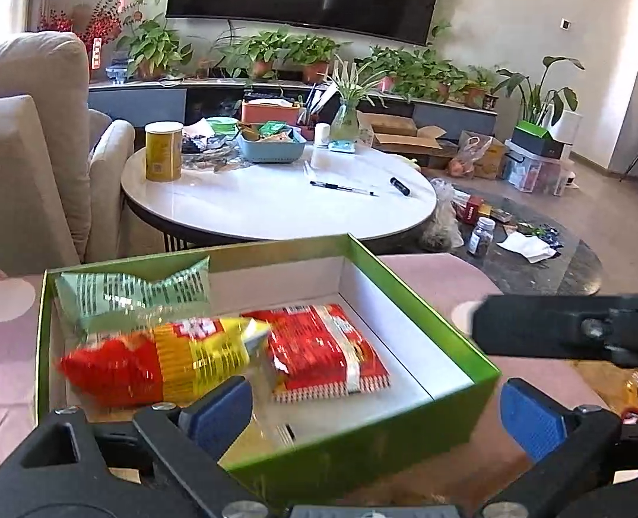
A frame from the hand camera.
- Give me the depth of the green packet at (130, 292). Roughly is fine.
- 0.31 m.
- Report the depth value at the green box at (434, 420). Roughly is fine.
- 0.25 m.
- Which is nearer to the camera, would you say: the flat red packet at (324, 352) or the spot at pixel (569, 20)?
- The flat red packet at (324, 352).
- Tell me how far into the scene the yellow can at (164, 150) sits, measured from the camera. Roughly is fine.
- 0.90 m.
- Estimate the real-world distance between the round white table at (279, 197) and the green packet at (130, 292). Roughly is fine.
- 0.62 m.
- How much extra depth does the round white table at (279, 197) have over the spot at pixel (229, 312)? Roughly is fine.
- 0.51 m.
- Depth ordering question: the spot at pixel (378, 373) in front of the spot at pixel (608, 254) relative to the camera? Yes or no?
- Yes.
